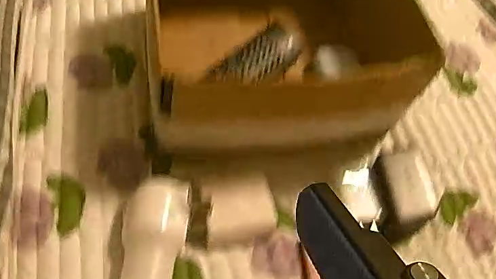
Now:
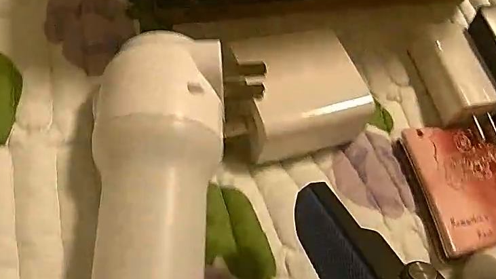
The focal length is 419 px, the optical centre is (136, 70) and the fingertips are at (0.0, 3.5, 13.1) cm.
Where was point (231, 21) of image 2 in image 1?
[206, 163]
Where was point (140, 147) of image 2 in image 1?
[144, 238]
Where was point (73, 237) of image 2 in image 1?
[109, 276]
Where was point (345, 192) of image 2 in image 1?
[255, 266]
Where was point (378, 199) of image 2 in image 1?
[275, 272]
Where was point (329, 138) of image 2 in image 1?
[254, 234]
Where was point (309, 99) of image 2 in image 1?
[239, 217]
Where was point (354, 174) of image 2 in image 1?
[264, 257]
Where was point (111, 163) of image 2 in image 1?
[129, 244]
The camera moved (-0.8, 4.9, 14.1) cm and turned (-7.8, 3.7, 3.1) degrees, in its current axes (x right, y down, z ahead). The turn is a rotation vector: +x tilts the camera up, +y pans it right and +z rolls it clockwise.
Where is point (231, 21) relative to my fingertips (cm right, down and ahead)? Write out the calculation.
Match in image 1: (206, 163)
Lens distortion: small
Corrected for the turn = (206, 163) rotated by (7.8, -3.7, -3.1) degrees = (181, 101)
Parallax in y = 101 - 21 = 80 px
Pixels from centre = 101 - 70 = 31 px
Depth = (focal length · move down - pixels from centre · move ahead) / parallax = (419 · 4.9 - 31 · 14.1) / 80 = (2053.1 - 437.1) / 80 = 1616 / 80 = 20.2 cm
Right of the camera = (x - centre x) · depth / focal length = (231 - 136) · 20.2 / 419 = 4.6 cm
Down from the camera = (y - centre y) · depth / focal length = (21 - 70) · 20.2 / 419 = -2.4 cm
Offset = (right, down, depth) - fingertips = (4.6, -2.4, 20.2) - (0.0, 3.5, 13.1) = (4.6, -5.9, 7.1) cm
Between the fingers? no
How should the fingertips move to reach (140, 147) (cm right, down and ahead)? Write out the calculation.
Match in image 1: (144, 238)
Lens distortion: too large to triangulate
Depth ≈ 11.9 cm
Right of the camera = (x - centre x) · depth / focal length = (140 - 136) · 11.9 / 419 = 0.1 cm
Down from the camera = (y - centre y) · depth / focal length = (147 - 70) · 11.9 / 419 = 2.2 cm
Offset = (right, down, depth) - fingertips = (0.1, 2.2, 11.9) - (0.0, 3.5, 13.1) = (0.1, -1.3, -1.2) cm
Between the fingers? maybe
